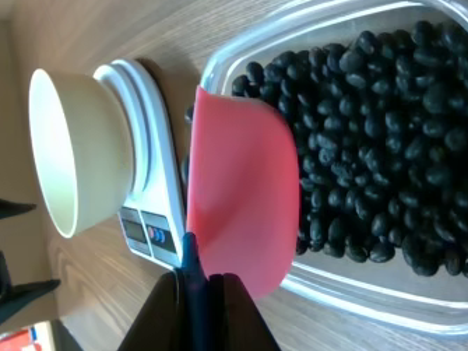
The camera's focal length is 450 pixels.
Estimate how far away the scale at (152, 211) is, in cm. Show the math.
Real span ≈ 21.3 cm
Edge pixels: (125, 60), (161, 264)
Apparent span = √((161 − 125)² + (264 − 60)²) = 207 px
Distance from the camera = focal length × real span ÷ apparent span = 450 × 21.3 ÷ 207 = 46.3 cm
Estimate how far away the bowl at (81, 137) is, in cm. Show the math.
Real span ≈ 13.6 cm
Edge pixels: (70, 75), (95, 222)
Apparent span = √((95 − 70)² + (222 − 75)²) = 149 px
Distance from the camera = focal length × real span ÷ apparent span = 450 × 13.6 ÷ 149 = 41.1 cm
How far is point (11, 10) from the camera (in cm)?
105.2
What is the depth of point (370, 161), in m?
0.181
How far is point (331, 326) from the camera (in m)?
0.290
